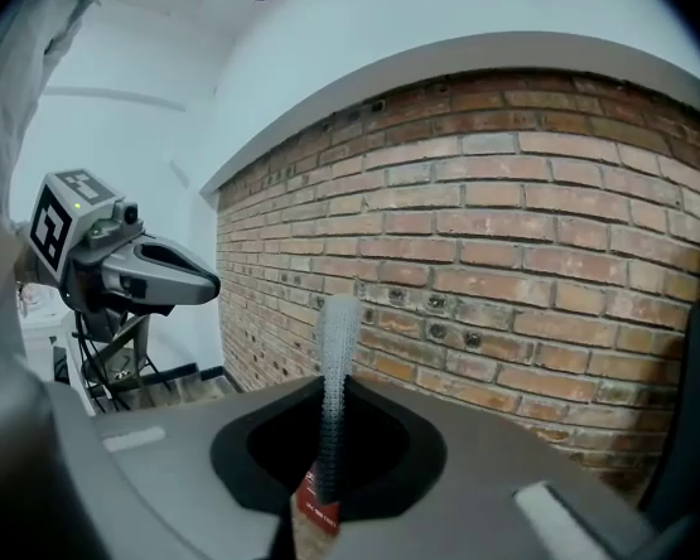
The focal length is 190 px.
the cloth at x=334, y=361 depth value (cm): 9.8
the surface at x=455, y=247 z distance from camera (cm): 36.7
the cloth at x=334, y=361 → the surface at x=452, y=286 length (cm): 35.7
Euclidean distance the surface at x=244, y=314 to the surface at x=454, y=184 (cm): 107.2
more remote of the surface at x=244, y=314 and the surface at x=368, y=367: surface at x=244, y=314
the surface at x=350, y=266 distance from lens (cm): 52.2
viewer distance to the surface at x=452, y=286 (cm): 37.6
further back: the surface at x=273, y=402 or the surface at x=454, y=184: surface at x=454, y=184
